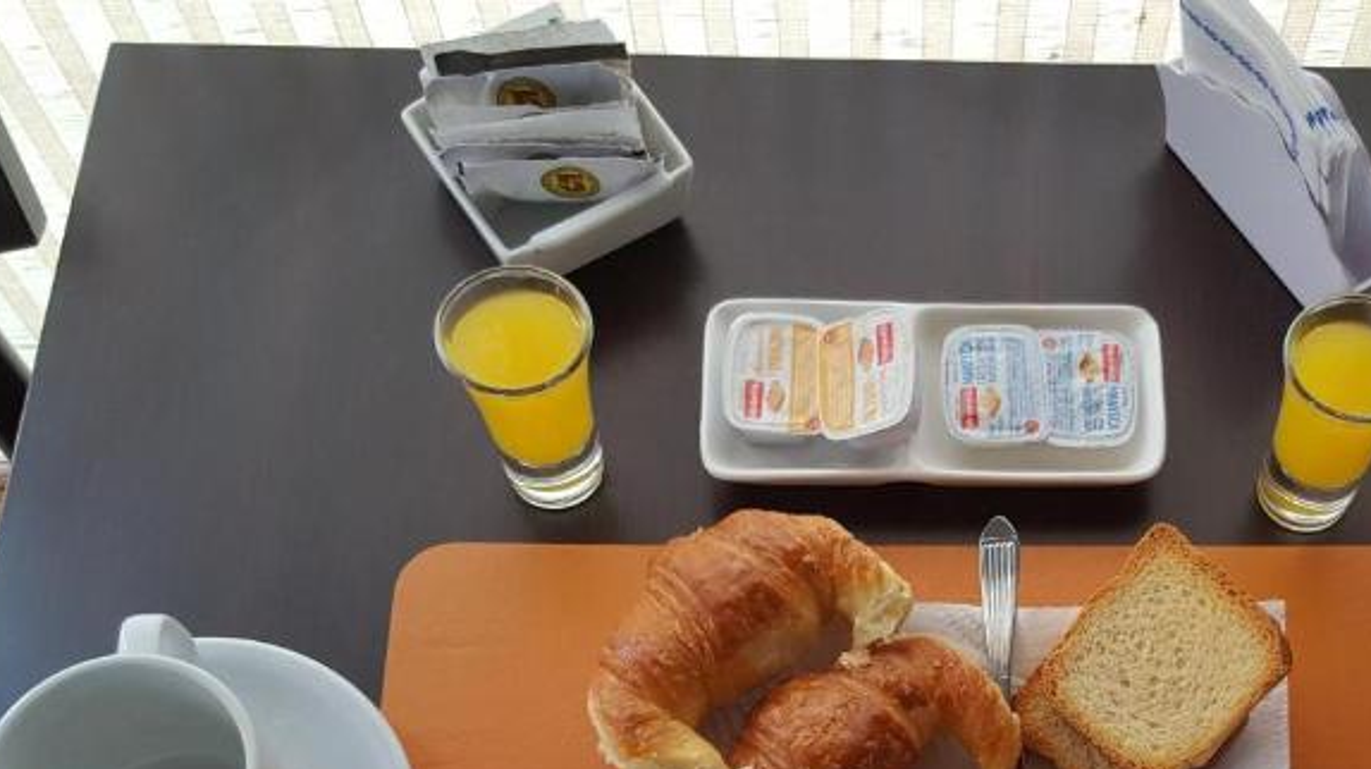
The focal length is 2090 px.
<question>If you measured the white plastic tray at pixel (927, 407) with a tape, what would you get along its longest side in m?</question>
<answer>0.180 metres</answer>
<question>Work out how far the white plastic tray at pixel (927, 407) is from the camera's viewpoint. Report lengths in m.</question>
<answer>0.822 metres</answer>
